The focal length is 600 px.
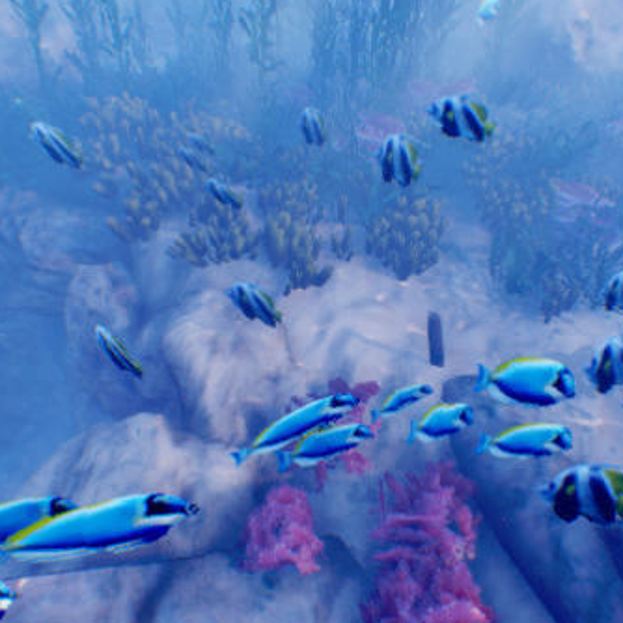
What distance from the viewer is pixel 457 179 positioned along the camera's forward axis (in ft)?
40.0

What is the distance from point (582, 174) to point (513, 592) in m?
9.70

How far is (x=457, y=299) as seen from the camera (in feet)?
34.0

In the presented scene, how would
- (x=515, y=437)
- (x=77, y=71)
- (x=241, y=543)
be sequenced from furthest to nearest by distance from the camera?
1. (x=77, y=71)
2. (x=241, y=543)
3. (x=515, y=437)

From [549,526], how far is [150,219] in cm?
762

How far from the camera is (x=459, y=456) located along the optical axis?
7.66 meters

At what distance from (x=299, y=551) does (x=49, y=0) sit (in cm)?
1579

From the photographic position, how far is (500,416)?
25.4 ft

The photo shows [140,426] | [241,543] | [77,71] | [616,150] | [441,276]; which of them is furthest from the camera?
[77,71]

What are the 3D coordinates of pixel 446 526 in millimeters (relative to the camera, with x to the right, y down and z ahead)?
(1501, 2373, 6372)

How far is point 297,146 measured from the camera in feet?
39.1

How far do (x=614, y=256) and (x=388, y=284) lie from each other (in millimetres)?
4424

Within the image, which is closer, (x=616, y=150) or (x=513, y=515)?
(x=513, y=515)

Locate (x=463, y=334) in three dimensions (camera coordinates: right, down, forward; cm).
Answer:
(252, 40, 963)

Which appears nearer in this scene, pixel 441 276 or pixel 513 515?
pixel 513 515

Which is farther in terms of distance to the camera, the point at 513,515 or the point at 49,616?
the point at 513,515

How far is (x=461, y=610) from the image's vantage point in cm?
553

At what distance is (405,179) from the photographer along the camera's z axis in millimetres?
6564

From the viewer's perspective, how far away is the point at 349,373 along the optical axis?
862 cm

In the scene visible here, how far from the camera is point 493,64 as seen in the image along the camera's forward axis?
14.2 meters

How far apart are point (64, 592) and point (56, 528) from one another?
13.5 ft

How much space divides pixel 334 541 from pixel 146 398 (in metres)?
4.07

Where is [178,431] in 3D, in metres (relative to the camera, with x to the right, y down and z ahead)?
(-1.77, 1.64, 8.12)
